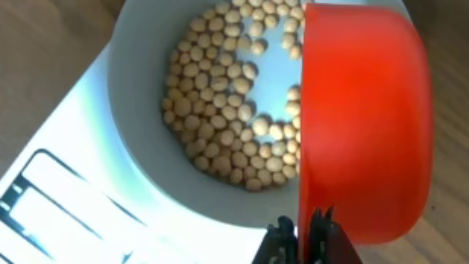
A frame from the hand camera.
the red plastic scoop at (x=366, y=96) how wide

The red plastic scoop at (x=366, y=96) is approximately 3.0 cm in width.

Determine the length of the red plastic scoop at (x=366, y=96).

The object referred to as the red plastic scoop at (x=366, y=96) is roughly 5.7 cm long.

